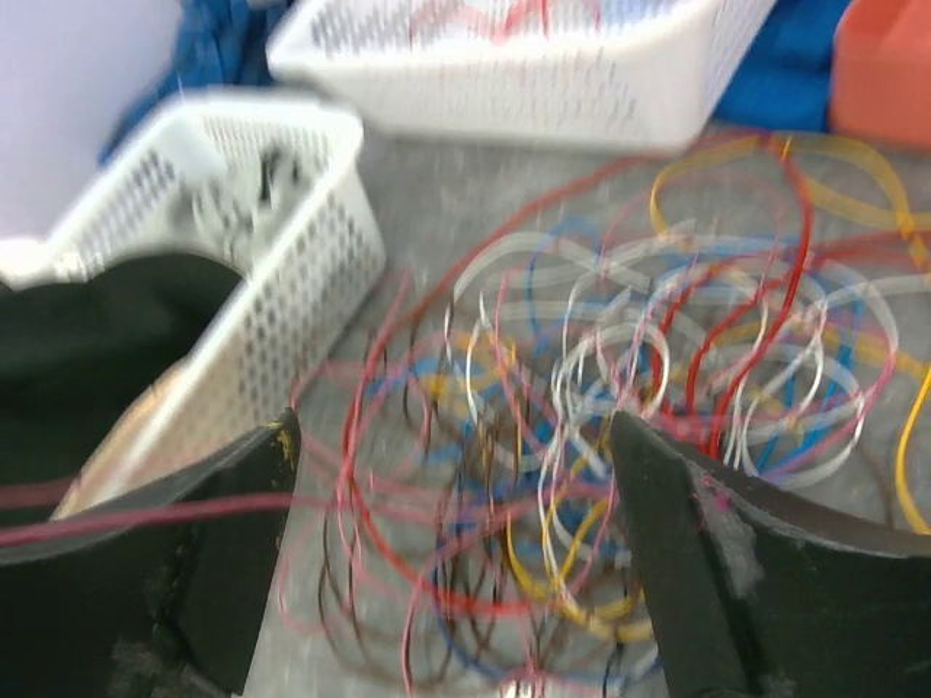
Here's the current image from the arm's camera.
With respect to the fingers, the orange tray located at (880, 90) is located on the right.
The white basket located at (629, 76) appears at a camera distance of 26.0cm.
Compared with the jaws, the white basket located at (629, 76) is off to the right.
The distance from the camera to the orange tray located at (880, 90) is 26.0cm.
